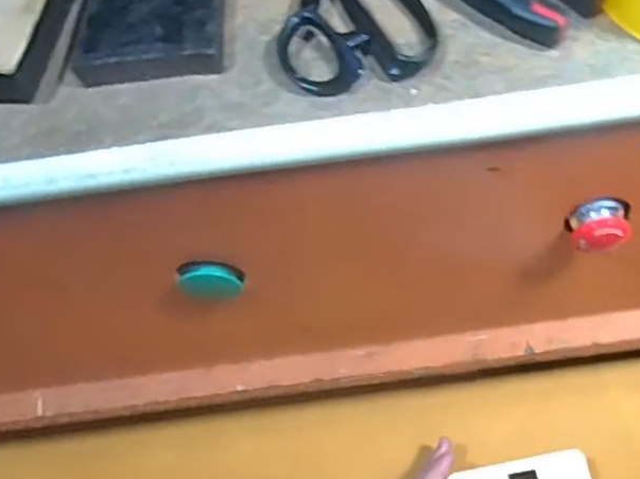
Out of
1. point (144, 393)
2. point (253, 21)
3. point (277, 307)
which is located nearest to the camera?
point (253, 21)

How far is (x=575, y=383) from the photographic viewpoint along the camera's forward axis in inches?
23.88

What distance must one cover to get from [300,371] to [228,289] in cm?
13.9

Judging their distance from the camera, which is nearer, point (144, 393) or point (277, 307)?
point (277, 307)

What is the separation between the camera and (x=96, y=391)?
2.086ft

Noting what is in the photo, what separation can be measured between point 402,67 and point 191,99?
115mm

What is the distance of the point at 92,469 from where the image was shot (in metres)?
0.704

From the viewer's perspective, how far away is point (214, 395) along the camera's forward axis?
60.9cm

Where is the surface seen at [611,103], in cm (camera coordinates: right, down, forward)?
(15.4, -7.2, 34.3)

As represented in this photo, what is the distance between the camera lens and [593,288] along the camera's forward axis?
492 mm

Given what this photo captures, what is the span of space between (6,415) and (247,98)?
408mm

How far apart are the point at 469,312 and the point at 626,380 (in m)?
0.196

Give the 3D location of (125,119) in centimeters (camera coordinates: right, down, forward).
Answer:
(-9.6, -5.9, 40.4)

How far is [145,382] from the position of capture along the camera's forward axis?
2.026 ft

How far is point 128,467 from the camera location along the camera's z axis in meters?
0.703

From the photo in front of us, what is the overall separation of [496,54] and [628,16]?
74mm

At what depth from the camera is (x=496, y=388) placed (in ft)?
2.057

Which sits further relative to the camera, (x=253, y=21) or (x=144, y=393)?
(x=144, y=393)

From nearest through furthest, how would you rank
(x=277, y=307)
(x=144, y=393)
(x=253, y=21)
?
(x=253, y=21)
(x=277, y=307)
(x=144, y=393)

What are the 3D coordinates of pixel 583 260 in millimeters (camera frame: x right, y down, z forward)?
(196, 14, 474)

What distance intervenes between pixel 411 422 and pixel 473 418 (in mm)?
62

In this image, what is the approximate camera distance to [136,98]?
406 millimetres
